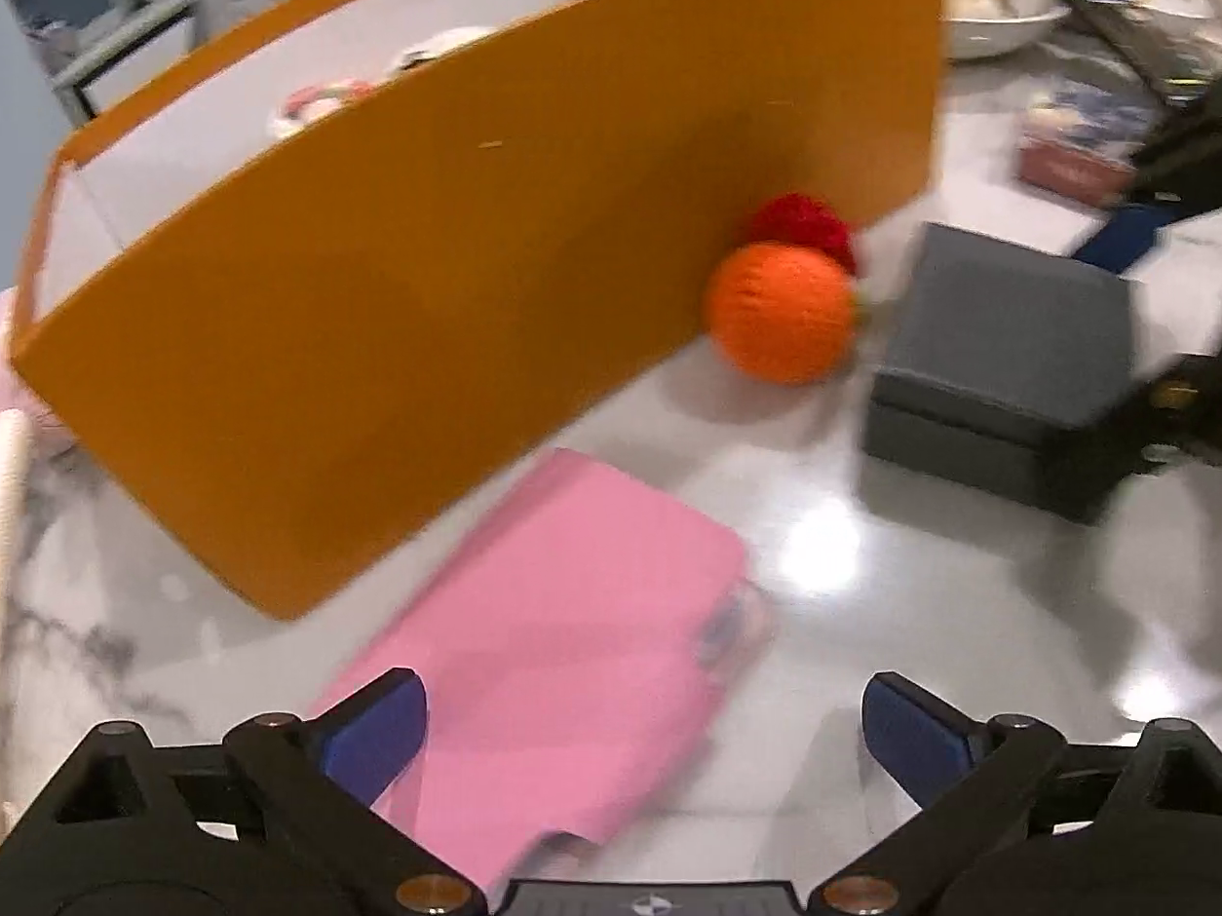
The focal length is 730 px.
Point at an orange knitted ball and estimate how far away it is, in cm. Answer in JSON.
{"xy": [777, 303], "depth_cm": 18.6}
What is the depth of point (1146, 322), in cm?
20.9
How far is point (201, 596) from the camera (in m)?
0.205
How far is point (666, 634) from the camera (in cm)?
14.5
